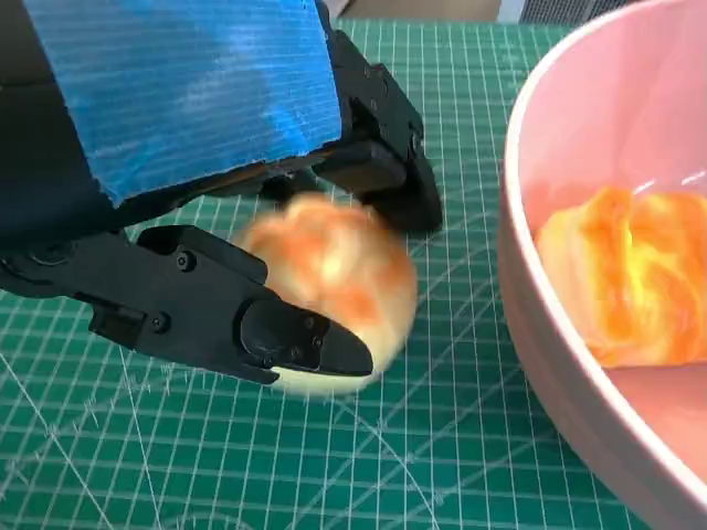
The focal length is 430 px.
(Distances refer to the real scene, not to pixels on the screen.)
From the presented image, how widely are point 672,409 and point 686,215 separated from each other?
79 mm

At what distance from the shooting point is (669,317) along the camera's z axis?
12.1 cm

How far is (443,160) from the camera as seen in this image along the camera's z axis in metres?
0.240

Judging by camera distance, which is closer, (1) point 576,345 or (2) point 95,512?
(1) point 576,345

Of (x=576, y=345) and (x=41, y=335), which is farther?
(x=41, y=335)

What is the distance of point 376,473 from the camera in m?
0.158

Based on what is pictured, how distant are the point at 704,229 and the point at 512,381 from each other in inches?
3.34

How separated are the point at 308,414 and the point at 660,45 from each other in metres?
0.184

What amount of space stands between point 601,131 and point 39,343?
9.62 inches

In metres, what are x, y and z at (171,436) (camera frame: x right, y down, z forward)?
(-0.069, 0.064, 0.164)

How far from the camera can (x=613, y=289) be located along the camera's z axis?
0.402 ft

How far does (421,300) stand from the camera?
195 mm

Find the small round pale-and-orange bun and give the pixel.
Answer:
(331, 282)

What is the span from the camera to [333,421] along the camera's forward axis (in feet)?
0.549

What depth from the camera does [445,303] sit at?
0.194 m

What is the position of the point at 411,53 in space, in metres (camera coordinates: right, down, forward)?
(0.040, -0.146, 0.292)

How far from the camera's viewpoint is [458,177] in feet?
0.766

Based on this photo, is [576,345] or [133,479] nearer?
[576,345]
